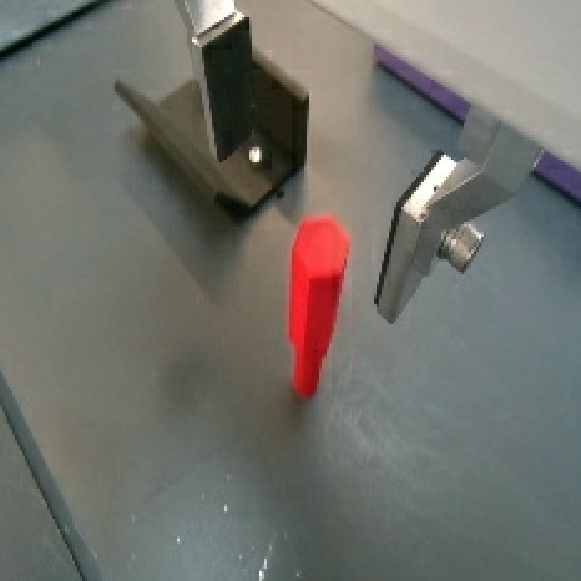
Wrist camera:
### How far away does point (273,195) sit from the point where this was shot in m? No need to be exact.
0.29

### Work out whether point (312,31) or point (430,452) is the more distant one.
point (312,31)

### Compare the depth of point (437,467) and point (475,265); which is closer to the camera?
point (437,467)

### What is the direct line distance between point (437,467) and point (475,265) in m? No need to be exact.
0.11

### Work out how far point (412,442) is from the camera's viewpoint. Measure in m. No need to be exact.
0.22

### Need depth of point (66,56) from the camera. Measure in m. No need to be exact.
0.36

